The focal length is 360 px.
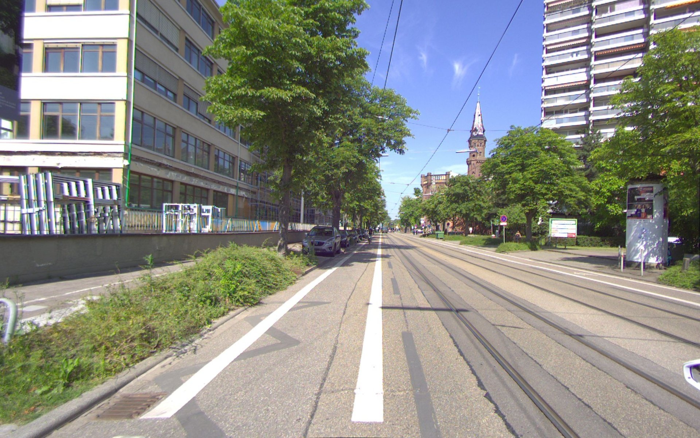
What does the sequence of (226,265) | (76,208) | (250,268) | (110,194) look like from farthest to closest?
(110,194), (76,208), (250,268), (226,265)

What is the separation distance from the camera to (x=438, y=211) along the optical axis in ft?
232

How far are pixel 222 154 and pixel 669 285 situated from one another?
36623mm

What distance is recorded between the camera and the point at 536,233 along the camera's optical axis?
134ft

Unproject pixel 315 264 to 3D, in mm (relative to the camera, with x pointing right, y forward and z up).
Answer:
(-1385, 13467, -1549)

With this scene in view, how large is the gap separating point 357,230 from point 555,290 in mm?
40841

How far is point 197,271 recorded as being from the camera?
24.1ft

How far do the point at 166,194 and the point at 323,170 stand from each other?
13801 mm

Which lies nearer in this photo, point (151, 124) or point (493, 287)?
point (493, 287)

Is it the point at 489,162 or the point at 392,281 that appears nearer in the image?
the point at 392,281

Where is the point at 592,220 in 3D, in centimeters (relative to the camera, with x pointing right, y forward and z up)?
(2521, 3776, 13)

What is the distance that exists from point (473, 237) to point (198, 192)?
30744mm

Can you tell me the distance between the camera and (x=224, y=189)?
39.7 m

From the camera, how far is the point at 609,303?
741 cm

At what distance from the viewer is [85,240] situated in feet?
30.2

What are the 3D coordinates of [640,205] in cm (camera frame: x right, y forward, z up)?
(1355, 1691, 73)

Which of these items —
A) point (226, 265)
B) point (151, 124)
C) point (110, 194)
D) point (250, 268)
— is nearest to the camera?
point (226, 265)

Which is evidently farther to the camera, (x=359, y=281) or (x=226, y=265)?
(x=359, y=281)

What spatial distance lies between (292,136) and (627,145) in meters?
15.6

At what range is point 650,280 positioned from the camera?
39.4ft

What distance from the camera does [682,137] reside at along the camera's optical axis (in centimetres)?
1498

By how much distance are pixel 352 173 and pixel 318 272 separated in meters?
18.6

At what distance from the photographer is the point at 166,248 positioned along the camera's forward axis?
12.7 meters
